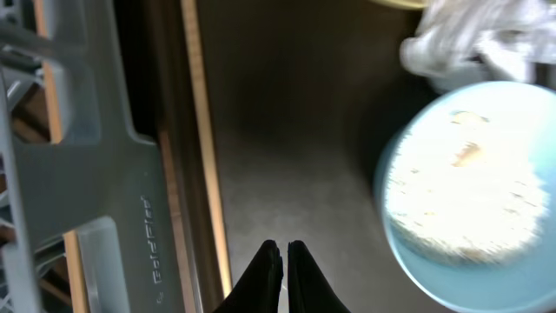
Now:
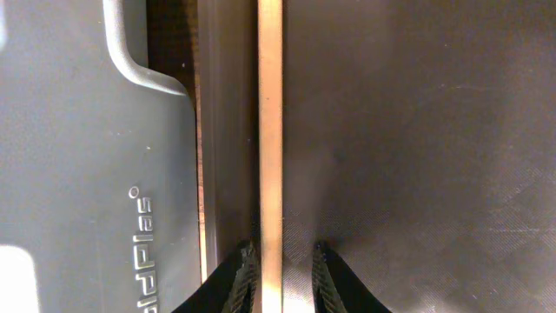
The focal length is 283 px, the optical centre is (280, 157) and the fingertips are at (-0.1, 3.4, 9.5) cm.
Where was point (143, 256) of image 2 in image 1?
[150, 231]
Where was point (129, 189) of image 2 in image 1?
[140, 195]
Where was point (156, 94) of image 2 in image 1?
[145, 146]
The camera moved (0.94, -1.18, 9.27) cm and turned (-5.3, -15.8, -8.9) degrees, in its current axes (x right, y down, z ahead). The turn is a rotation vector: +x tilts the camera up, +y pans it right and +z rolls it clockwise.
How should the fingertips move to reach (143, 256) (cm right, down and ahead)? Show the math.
In image 1: (150, 231)
Lens distortion: small
Corrected for the turn = (150, 231) rotated by (5.3, 15.8, 8.9) degrees = (230, 186)
Disparity in x = 230 - 143 = 87 px
Pixels from centre = 230 - 280 = -50 px
Depth = (focal length * move right - pixels from centre * move ahead) / disparity = (283 * 0.94 - (-50) * 9.27) / 87 = (266.02 - (-463.5)) / 87 = 729.52 / 87 = 8.4 cm
Right of the camera = (x - centre x) * depth / focal length = (143 - 280) * 8.4 / 283 = -4.1 cm
Down from the camera = (y - centre y) * depth / focal length = (256 - 157) * 8.4 / 283 = 2.9 cm
Offset = (right, down, depth) - fingertips = (-4.1, 2.9, 8.4) - (-0.1, 3.4, 9.5) = (-4.0, -0.5, -1.1) cm
Between the fingers? maybe
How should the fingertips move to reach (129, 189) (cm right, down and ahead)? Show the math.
In image 1: (140, 195)
Lens distortion: small
Corrected for the turn = (140, 195) rotated by (5.3, 15.8, 8.9) degrees = (226, 152)
Disparity in x = 226 - 129 = 97 px
Pixels from centre = 226 - 280 = -54 px
Depth = (focal length * move right - pixels from centre * move ahead) / disparity = (283 * 0.94 - (-54) * 9.27) / 97 = (266.02 - (-500.58)) / 97 = 766.6 / 97 = 7.9 cm
Right of the camera = (x - centre x) * depth / focal length = (129 - 280) * 7.9 / 283 = -4.2 cm
Down from the camera = (y - centre y) * depth / focal length = (189 - 157) * 7.9 / 283 = 0.9 cm
Offset = (right, down, depth) - fingertips = (-4.2, 0.9, 7.9) - (-0.1, 3.4, 9.5) = (-4.1, -2.5, -1.6) cm
Between the fingers? no
